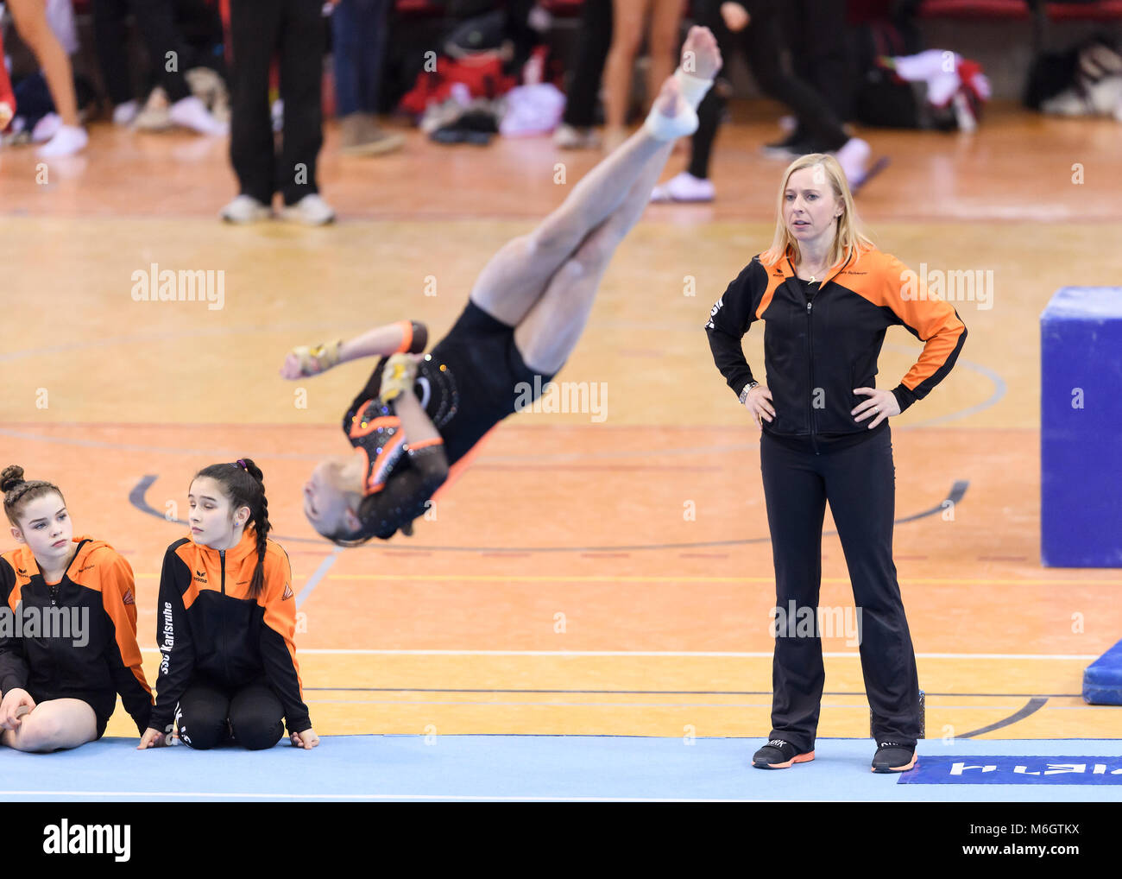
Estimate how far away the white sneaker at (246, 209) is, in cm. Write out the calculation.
Edges: (220, 214), (272, 209)
True size across the line of sight ≈ 35.0 cm
Apparent size = √((272 - 220)² + (214 - 209)²) = 52 px
Focal length ≈ 1800 px
Distance from the camera = focal length × true size / apparent size = 1800 × 35.0 / 52 = 1211.5 cm
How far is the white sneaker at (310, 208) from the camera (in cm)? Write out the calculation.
Edges: (280, 211), (334, 211)
True size across the line of sight ≈ 35.9 cm
Apparent size = 334 - 280 = 54 px
Distance from the camera = focal length × true size / apparent size = 1800 × 35.9 / 54 = 1196.7 cm
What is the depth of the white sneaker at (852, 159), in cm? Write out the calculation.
Edges: (856, 137), (852, 188)
True size across the line of sight ≈ 34.5 cm
Apparent size = √((856 - 852)² + (188 - 137)²) = 51 px
Distance from the camera = focal length × true size / apparent size = 1800 × 34.5 / 51 = 1217.6 cm
